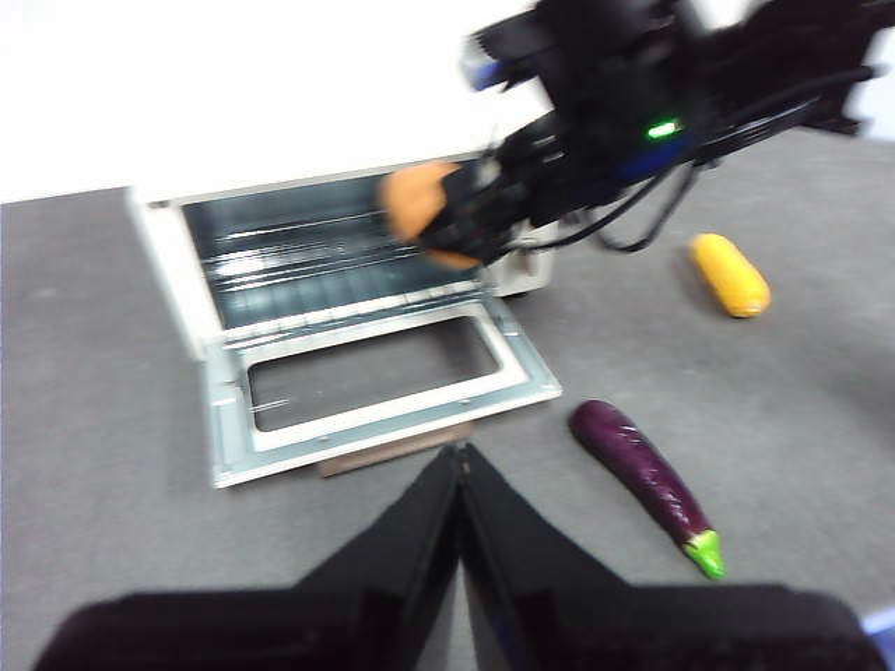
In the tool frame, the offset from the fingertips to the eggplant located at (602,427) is 120 mm to the right, 187 mm down and 368 mm forward.
